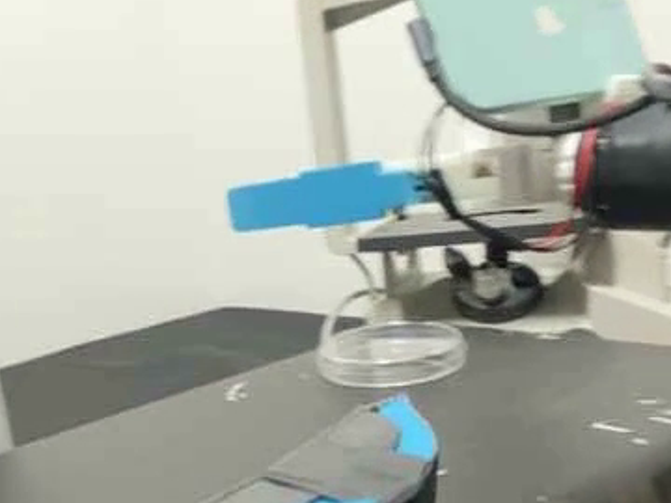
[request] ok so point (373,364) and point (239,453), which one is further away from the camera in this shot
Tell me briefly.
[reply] Between point (373,364) and point (239,453), the object deeper in the scene is point (373,364).
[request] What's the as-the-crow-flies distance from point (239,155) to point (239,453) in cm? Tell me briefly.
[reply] Point (239,155) and point (239,453) are 94.5 centimeters apart.
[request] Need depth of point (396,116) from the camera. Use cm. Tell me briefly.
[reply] From where the picture was taken, point (396,116) is about 106.5 centimeters away.
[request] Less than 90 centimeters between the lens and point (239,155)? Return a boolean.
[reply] false
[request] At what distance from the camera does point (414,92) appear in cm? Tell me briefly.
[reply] In camera coordinates, point (414,92) has a depth of 104.6 centimeters.
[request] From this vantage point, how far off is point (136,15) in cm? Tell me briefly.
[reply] Looking through the camera, point (136,15) is about 128.0 centimeters away.
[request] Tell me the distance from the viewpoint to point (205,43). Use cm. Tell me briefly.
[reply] Point (205,43) lies at roughly 126.8 centimeters from the camera.
